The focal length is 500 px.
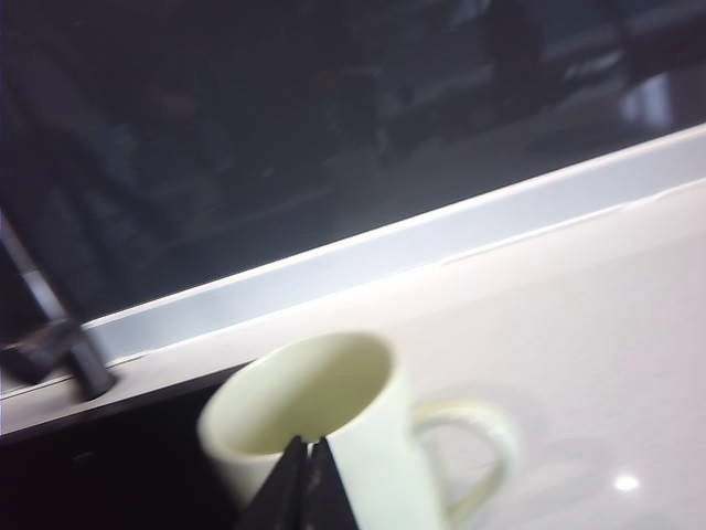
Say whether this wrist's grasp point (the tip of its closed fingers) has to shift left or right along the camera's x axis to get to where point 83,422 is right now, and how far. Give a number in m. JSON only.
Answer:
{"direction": "left", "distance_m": 0.243}

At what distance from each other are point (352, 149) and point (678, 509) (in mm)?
412

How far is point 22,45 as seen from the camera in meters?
0.489

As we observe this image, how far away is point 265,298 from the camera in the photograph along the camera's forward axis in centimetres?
55.6

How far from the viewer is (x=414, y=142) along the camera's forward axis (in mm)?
521

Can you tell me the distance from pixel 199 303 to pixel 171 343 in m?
0.063

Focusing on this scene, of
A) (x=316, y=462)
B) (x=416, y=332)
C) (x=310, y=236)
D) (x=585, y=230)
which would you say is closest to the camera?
(x=316, y=462)

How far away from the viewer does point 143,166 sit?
53.0cm

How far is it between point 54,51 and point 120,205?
160 mm

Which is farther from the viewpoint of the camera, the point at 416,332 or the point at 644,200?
the point at 644,200

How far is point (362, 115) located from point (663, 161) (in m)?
0.305

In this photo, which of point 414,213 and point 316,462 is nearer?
point 316,462

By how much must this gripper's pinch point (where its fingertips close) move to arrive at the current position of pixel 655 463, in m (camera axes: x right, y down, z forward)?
(0.143, 0.053, 0.132)

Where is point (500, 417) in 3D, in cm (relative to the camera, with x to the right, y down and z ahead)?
(5.2, 5.7, 18.5)

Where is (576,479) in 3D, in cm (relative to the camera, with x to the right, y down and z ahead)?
(10.1, 10.0, 23.4)

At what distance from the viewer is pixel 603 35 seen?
0.488 meters

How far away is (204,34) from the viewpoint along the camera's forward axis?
488 mm

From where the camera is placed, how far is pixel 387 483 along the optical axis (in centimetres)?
18.8

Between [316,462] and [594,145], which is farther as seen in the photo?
[594,145]

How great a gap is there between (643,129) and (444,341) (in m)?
0.325

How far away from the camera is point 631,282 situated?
37.6 centimetres

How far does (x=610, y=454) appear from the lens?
0.790ft

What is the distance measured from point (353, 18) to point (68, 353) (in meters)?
0.433

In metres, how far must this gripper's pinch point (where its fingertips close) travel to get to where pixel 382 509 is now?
0.110

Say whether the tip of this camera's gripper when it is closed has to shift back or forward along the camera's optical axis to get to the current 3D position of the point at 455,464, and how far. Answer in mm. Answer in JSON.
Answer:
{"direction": "forward", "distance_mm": 172}

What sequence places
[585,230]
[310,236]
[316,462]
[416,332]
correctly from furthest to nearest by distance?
1. [310,236]
2. [585,230]
3. [416,332]
4. [316,462]

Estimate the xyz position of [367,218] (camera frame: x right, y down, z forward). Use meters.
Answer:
(0.009, -0.049, 0.547)
